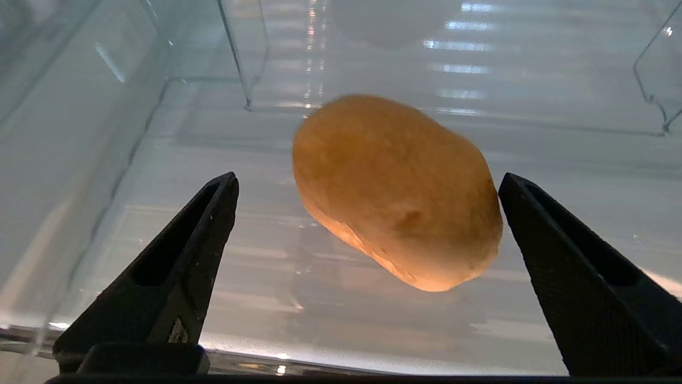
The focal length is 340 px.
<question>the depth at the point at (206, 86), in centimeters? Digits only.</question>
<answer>25.2</answer>
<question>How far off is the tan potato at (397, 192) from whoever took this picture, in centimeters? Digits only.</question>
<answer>11.0</answer>
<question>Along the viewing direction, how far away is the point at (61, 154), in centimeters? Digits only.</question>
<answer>20.2</answer>
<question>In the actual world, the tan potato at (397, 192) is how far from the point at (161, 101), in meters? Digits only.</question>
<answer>0.215</answer>
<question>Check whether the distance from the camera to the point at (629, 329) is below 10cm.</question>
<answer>Yep.</answer>
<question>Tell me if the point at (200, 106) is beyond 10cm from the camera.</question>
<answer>Yep.</answer>
